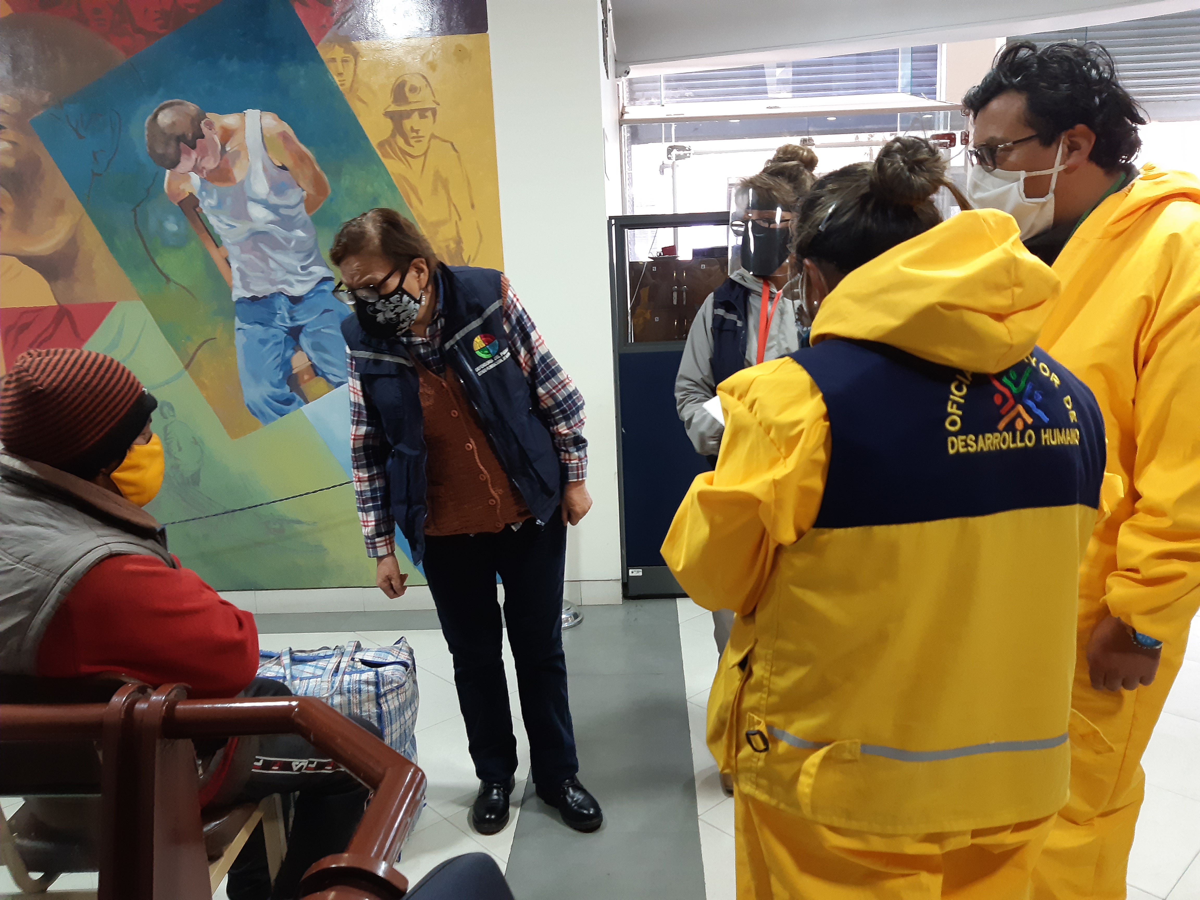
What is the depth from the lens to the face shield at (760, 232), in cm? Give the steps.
Edges: (755, 190), (755, 276)
Real size parallel to the image plane ≈ 19.6 cm
Size in the image = 276 − 190 = 86 px
Focal length ≈ 900 px
Depth = focal length × real size ÷ size in the image = 900 × 19.6 ÷ 86 = 205.1 cm
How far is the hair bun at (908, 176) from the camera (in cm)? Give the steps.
Edges: (870, 172), (946, 172)
Real size parallel to the image plane ≈ 9.1 cm
Size in the image = 946 − 870 = 76 px
Depth = focal length × real size ÷ size in the image = 900 × 9.1 ÷ 76 = 107.8 cm
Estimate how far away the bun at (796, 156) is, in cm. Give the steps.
Edges: (775, 150), (817, 161)
Real size parallel to the image plane ≈ 10.6 cm
Size in the image = √((817 − 775)² + (161 − 150)²) = 43 px
Depth = focal length × real size ÷ size in the image = 900 × 10.6 ÷ 43 = 221.9 cm
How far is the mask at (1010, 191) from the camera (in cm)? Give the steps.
Edges: (968, 198), (1061, 142)
Real size parallel to the image plane ≈ 15.9 cm
Size in the image = √((1061 − 968)² + (198 − 142)²) = 109 px
Depth = focal length × real size ÷ size in the image = 900 × 15.9 ÷ 109 = 131.3 cm
